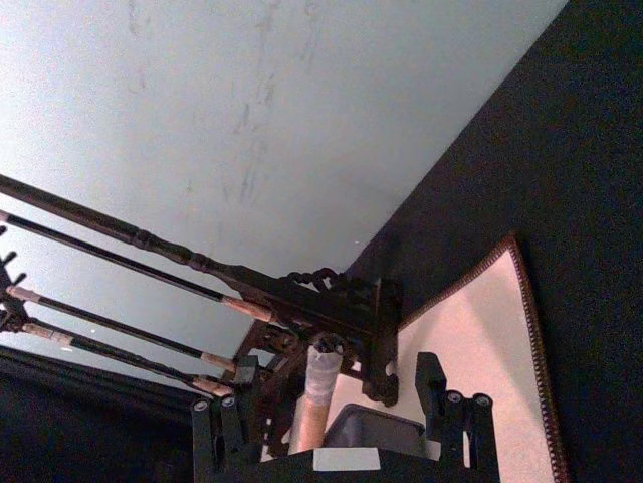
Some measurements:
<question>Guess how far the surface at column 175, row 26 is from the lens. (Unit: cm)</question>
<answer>About 31.9 cm from the camera.</answer>
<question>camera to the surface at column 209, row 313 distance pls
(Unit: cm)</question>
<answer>The camera is 70.7 cm from the surface at column 209, row 313.</answer>
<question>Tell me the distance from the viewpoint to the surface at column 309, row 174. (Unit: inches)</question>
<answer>16.4 in, roughly.</answer>
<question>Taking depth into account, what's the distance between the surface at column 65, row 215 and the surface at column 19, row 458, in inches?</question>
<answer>38.8 in</answer>
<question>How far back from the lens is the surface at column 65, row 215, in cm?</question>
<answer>Roughly 26.2 cm.</answer>
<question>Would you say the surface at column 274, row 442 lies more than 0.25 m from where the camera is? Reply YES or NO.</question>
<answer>YES</answer>
